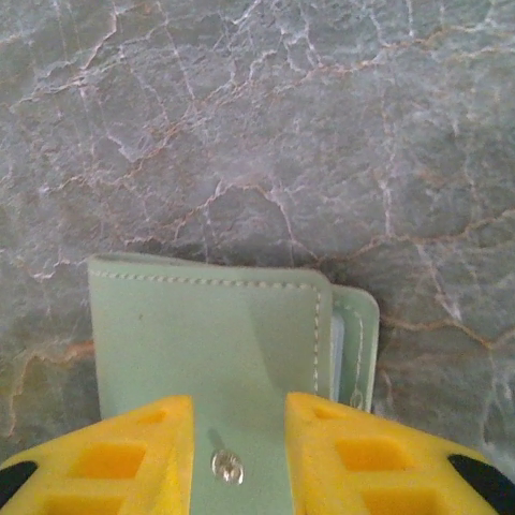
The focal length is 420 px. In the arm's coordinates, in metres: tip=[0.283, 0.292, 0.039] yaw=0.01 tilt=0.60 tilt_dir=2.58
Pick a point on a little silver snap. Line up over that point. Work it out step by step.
Little silver snap: pixel (229, 465)
Where the gripper would land: (249, 401)
Offset right in the picture ≈ -0.006 m
Offset up in the picture ≈ -0.019 m
Picture right, in the arm's axes = (cos(yaw), sin(yaw)) = (cos(0.01), sin(0.01)) = (1.000, 0.010)
Picture up, in the arm's axes = (-sin(yaw), cos(yaw)) = (-0.010, 1.000)
Move = offset right · picture right + offset up · picture up = -0.006 · (1.000, 0.010) + (-0.019) · (-0.010, 1.000) = (-0.006, -0.019) m
New position = tip + move = (0.283, 0.292) + (-0.006, -0.019) = (0.277, 0.273) m
Distance to move = √((-0.006)² + (-0.019)²) = 0.01992 m
Already lined up (within 0.02 m)? 0.01992 < 0.02, so yes
